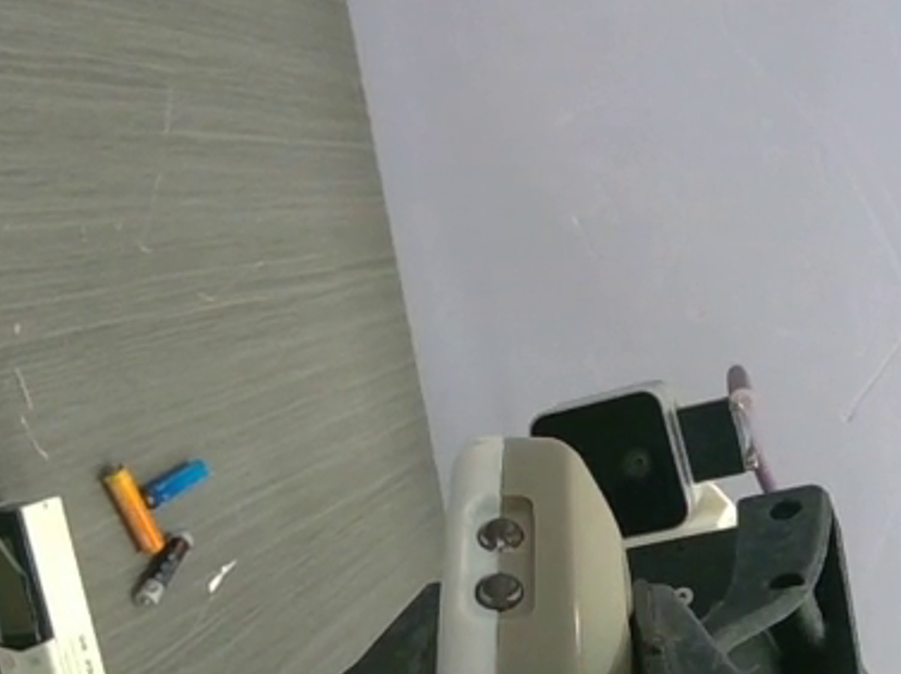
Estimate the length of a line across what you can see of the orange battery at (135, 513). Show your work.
Real span ≈ 4.3 cm
Edge pixels: (112, 471), (157, 553)
Apparent span = √((157 − 112)² + (553 − 471)²) = 94 px
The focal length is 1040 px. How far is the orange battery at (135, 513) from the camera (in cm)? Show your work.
Distance = focal length × real span ÷ apparent span = 1040 × 4.3 ÷ 94 = 47.6 cm
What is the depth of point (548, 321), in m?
0.773
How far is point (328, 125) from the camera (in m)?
0.689
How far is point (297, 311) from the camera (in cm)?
62.7
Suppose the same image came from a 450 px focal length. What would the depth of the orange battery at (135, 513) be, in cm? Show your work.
Distance = focal length × real span ÷ apparent span = 450 × 4.3 ÷ 94 = 20.6 cm
